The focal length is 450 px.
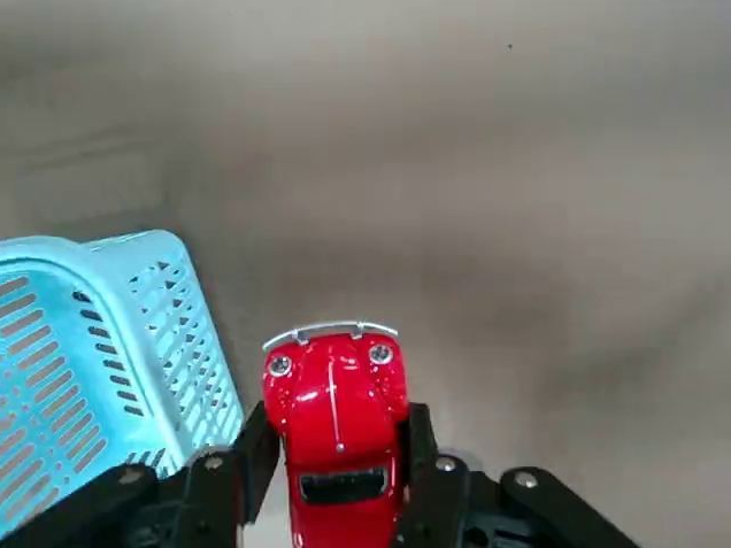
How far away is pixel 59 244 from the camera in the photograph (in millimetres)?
291

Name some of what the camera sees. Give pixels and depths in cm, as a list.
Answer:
- red toy car (335,423): 12.5 cm

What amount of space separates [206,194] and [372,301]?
202 millimetres

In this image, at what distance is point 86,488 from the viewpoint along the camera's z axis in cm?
9.8

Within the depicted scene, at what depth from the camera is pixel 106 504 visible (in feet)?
0.300

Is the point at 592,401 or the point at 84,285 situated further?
the point at 592,401

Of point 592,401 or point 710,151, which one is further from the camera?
point 592,401

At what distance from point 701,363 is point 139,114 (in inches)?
25.15

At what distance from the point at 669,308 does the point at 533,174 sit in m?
0.210

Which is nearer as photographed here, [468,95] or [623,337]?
[468,95]

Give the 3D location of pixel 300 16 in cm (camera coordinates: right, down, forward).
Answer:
(-5.7, -22.5, 39.0)

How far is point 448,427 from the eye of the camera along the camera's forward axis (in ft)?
1.727

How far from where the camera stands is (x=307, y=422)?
0.125 metres

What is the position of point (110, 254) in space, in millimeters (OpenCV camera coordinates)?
(-205, -16, 357)

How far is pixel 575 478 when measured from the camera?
543 mm

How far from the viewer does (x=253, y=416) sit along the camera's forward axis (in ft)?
0.447

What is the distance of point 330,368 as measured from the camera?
13.1 cm

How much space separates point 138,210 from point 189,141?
9.2cm
